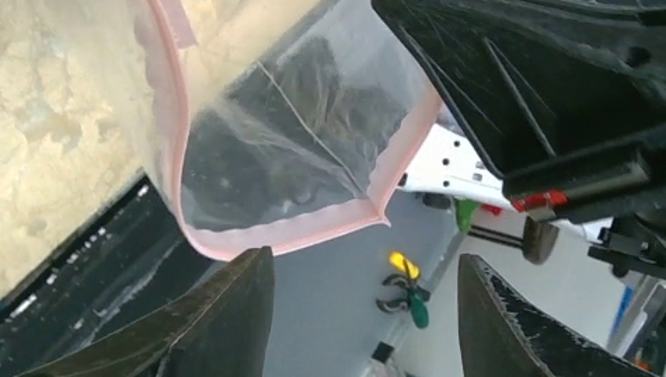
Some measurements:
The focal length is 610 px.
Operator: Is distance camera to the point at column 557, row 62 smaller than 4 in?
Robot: no
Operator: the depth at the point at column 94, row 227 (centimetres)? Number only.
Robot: 47.2
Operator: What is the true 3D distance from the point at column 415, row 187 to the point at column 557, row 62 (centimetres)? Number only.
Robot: 32.5
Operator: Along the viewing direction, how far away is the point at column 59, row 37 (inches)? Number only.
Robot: 16.0
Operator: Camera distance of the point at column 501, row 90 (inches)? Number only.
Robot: 7.8
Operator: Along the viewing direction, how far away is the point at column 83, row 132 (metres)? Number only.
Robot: 0.440
